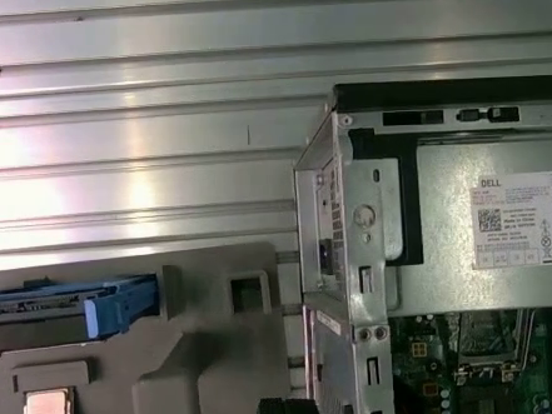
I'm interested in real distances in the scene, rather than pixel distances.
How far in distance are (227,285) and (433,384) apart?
0.17 metres

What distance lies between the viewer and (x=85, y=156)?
14.81 inches

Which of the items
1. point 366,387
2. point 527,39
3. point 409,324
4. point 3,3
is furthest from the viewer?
point 527,39

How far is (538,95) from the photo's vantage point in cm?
22.3

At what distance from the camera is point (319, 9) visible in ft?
1.31

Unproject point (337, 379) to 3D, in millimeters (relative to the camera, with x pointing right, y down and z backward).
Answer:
(30, 85, -243)

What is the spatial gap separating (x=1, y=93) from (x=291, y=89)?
0.736ft

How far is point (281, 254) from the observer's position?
37.9 centimetres

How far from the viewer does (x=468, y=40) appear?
0.41 m

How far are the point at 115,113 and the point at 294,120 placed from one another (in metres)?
0.14

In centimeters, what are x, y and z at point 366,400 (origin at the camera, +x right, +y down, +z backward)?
(3.7, 8.0, -20.2)

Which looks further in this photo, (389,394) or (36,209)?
(36,209)

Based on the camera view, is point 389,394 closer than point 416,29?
Yes

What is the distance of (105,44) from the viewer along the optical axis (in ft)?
1.26

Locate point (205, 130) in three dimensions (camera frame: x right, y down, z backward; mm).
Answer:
(-54, -58, -384)

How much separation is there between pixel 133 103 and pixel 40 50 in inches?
3.30

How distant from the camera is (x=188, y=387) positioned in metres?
0.23

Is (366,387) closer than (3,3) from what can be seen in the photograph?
Yes

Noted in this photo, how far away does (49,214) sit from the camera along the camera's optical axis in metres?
0.37

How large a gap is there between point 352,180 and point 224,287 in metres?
0.15

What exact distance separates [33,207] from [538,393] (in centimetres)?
40.2

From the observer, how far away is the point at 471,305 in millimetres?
224

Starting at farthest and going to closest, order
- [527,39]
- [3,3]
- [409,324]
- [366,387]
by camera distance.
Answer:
[527,39] → [3,3] → [409,324] → [366,387]
